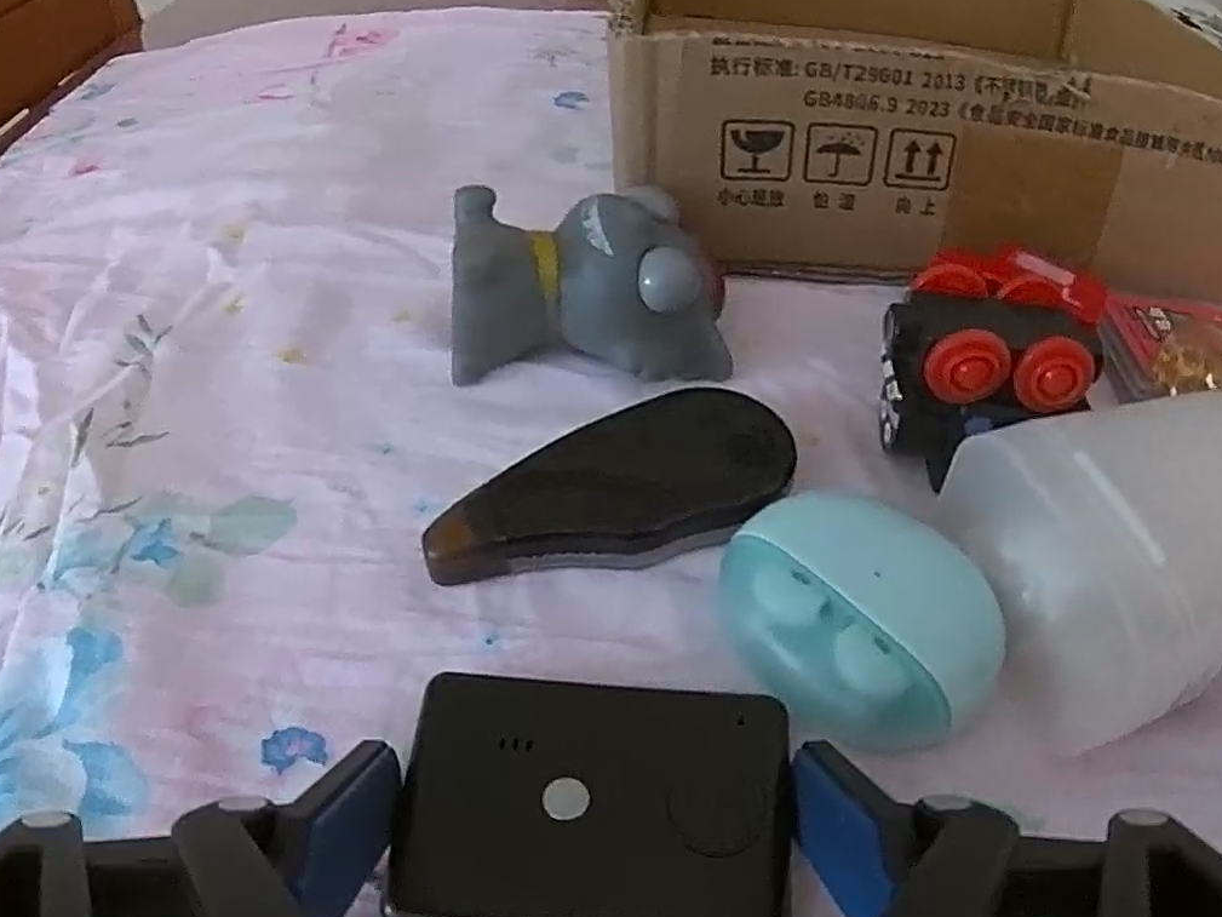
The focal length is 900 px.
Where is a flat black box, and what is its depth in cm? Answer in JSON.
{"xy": [594, 829], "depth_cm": 13.7}
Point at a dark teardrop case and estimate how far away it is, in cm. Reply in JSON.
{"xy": [619, 488], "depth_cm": 19.2}
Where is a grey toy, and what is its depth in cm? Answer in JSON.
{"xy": [584, 294], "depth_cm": 21.2}
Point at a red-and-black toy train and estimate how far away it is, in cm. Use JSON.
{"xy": [984, 364], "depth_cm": 17.5}
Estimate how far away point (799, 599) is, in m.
0.163
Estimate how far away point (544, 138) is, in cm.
32.6
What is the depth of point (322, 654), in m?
0.178
